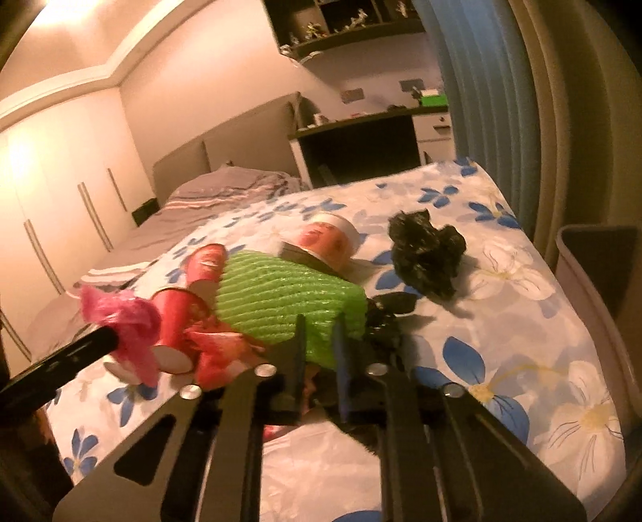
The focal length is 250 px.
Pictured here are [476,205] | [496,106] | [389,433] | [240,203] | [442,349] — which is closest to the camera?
[389,433]

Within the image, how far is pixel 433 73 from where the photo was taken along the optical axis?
1.272 metres

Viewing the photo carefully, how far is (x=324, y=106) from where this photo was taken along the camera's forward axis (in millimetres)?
1643

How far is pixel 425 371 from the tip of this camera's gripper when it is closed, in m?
0.096

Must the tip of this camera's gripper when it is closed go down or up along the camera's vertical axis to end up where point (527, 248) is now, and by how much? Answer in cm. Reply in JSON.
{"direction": "up", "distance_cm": 5.4}

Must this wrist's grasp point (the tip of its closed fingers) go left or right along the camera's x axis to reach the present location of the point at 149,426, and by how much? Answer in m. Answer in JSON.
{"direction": "left", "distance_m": 0.051}

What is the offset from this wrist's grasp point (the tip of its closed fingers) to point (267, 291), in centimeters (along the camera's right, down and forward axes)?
(-3.3, -1.9, 1.7)

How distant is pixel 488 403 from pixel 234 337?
17.9 centimetres

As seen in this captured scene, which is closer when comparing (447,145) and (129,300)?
(129,300)

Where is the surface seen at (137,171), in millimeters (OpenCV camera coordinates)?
(-2243, -1123, 2285)

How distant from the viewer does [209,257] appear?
1.051ft

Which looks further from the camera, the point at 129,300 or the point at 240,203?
the point at 240,203

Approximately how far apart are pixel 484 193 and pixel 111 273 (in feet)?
5.483

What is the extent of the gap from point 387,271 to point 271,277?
0.167 m

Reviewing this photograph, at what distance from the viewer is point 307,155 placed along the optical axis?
1.427 meters

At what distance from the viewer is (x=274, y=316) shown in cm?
13.9

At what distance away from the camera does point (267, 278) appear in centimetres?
15.1

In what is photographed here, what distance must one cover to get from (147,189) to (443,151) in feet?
10.269

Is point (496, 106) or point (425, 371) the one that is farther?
point (496, 106)

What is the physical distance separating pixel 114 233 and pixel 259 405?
3.066 metres

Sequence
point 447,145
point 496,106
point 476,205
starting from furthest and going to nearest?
point 447,145 > point 496,106 > point 476,205

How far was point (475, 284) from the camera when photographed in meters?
0.216

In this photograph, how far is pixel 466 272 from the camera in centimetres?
23.5

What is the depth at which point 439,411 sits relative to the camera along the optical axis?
0.062 m

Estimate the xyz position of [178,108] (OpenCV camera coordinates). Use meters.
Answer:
(-1.422, -1.550, 1.830)

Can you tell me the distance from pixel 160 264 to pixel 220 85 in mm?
1970

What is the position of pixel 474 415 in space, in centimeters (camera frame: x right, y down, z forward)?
(4.7, 4.6, 5.3)
